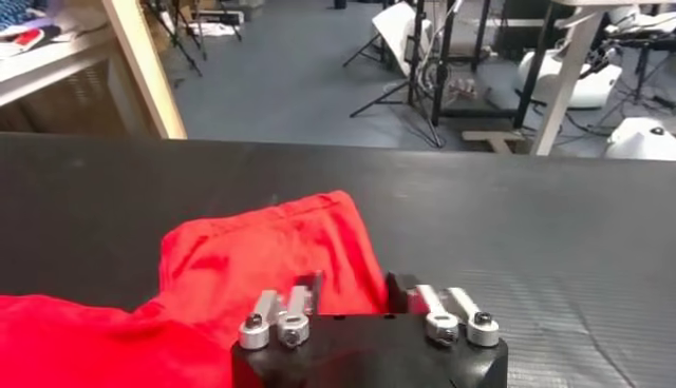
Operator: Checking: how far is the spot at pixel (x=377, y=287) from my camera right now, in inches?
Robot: 9.3 inches.
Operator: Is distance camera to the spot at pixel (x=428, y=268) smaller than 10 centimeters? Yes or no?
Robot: No.
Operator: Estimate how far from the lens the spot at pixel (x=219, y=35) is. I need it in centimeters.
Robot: 395.9 centimeters.
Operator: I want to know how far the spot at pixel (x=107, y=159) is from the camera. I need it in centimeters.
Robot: 35.6 centimeters.
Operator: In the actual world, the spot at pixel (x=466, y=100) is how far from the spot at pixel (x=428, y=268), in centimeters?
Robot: 240.4 centimeters.
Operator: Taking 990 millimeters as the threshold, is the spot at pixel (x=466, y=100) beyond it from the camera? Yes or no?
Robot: Yes.
